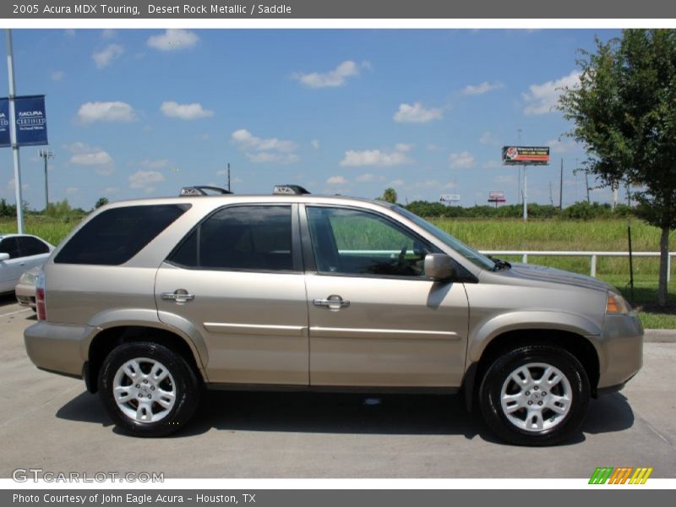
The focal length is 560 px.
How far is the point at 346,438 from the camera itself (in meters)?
4.45

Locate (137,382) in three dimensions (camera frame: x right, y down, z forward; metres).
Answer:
(-1.59, 1.02, 4.44)

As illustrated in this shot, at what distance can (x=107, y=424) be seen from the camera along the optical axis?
478cm

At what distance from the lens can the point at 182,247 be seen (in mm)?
4496

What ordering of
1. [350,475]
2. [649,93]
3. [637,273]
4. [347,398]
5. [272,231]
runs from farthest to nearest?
[637,273], [649,93], [347,398], [272,231], [350,475]

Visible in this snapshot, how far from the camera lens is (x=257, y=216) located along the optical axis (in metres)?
4.60

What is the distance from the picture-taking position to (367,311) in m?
4.21

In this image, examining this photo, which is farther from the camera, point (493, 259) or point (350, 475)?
point (493, 259)

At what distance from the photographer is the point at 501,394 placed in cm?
424

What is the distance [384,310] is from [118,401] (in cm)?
225

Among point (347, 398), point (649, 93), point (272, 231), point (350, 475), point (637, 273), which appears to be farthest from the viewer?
point (637, 273)

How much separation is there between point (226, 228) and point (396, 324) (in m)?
1.59

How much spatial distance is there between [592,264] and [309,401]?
8422 mm

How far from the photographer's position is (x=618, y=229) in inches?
870

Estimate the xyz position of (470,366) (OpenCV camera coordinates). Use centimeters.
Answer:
(100, 85, 423)

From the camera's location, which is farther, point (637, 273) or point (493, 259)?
point (637, 273)

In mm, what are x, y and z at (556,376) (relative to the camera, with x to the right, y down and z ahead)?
(1653, 931, 4234)

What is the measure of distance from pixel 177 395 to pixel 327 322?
1.34 m

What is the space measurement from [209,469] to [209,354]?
2.81ft

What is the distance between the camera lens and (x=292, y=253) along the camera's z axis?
440 cm

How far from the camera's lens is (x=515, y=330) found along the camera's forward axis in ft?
14.0

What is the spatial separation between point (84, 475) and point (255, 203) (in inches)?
92.6

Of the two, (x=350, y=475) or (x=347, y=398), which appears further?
(x=347, y=398)
